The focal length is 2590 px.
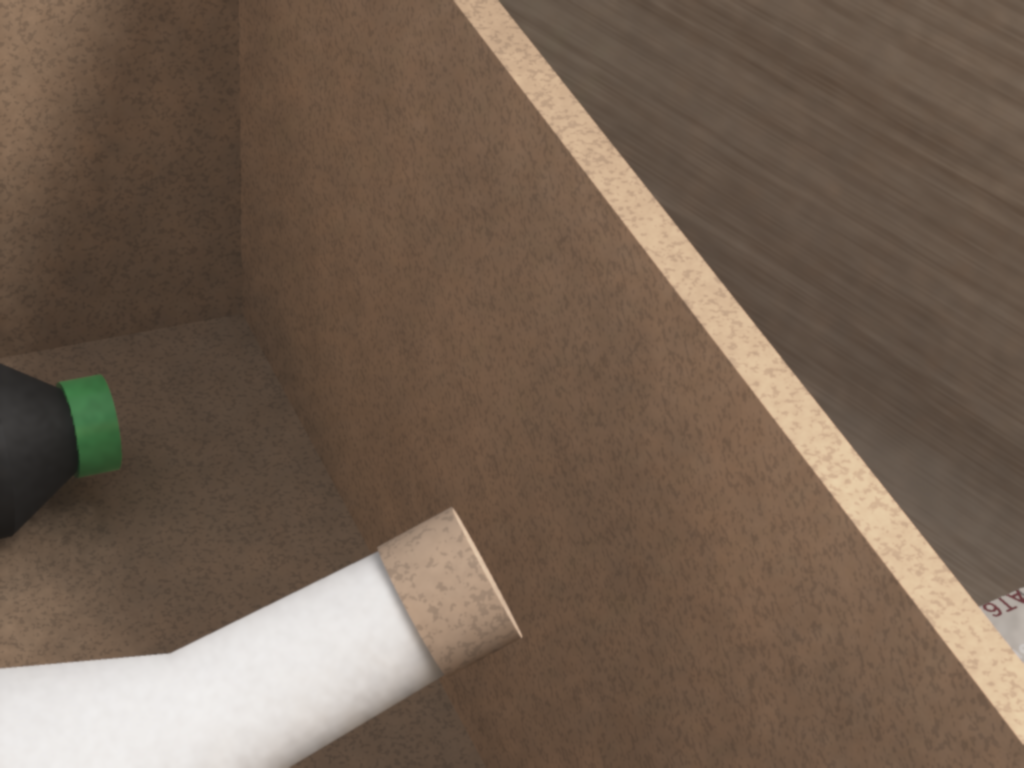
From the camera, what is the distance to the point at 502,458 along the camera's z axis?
2.181 ft

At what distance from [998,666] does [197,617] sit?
36.5 cm

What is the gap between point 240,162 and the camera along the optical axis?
0.858m

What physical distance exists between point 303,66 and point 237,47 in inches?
2.79

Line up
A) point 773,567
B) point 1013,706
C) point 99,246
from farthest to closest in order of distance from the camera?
point 99,246 → point 773,567 → point 1013,706

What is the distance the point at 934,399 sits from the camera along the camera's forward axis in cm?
83.5

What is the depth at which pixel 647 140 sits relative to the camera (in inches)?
35.31

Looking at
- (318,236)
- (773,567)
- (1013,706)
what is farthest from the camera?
(318,236)

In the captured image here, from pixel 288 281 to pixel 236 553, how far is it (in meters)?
0.093

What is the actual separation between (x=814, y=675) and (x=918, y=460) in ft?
1.147

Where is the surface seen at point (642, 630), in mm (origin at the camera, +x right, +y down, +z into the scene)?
(30, 57, 595)

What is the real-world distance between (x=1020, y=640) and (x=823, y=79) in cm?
21.8

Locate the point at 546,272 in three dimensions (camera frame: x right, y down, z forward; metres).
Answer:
(0.008, -0.026, 0.609)

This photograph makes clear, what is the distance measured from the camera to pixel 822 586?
1.642 ft

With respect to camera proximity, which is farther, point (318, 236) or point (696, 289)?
point (318, 236)

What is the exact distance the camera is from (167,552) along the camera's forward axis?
0.794 meters

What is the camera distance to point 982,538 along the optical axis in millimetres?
842

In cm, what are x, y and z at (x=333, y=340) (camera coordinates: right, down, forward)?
(-5.5, -1.3, 79.3)

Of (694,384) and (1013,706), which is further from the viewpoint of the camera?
(694,384)

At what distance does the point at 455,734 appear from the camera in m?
0.738

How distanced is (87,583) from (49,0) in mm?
179

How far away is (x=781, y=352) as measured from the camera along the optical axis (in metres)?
0.884
